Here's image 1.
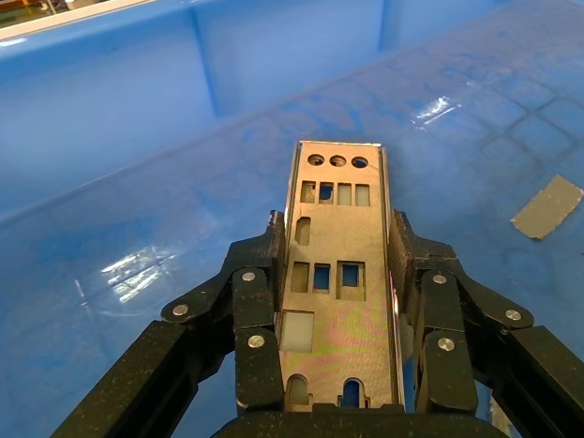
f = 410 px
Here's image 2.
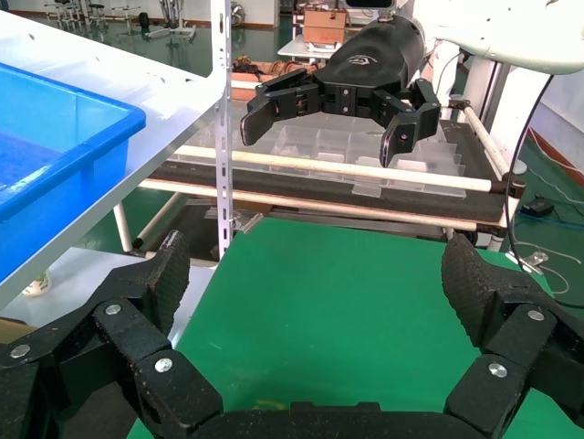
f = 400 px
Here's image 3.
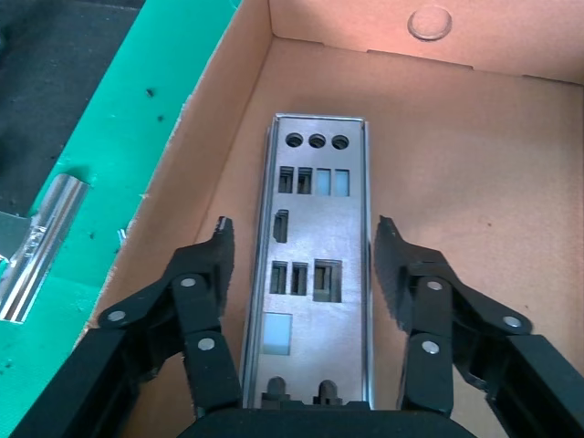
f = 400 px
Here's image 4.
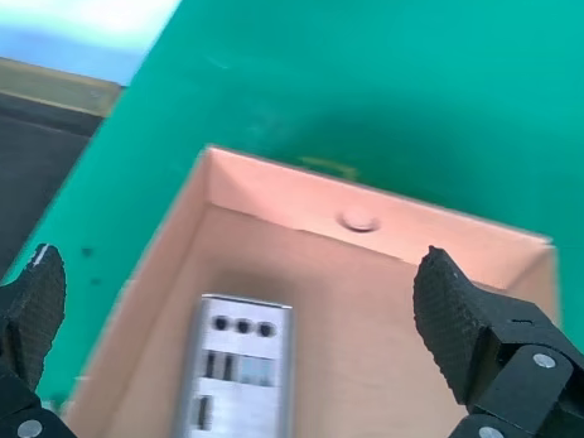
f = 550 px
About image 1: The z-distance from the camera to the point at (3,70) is nineteen centimetres.
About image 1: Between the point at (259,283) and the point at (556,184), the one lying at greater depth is the point at (556,184).
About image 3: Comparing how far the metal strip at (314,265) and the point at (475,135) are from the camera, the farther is the point at (475,135).
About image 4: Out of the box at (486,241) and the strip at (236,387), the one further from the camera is the box.
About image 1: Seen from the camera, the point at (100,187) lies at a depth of twenty-four centimetres.
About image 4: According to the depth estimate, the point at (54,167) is forty-two centimetres from the camera.
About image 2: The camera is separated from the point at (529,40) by fifty-one centimetres.
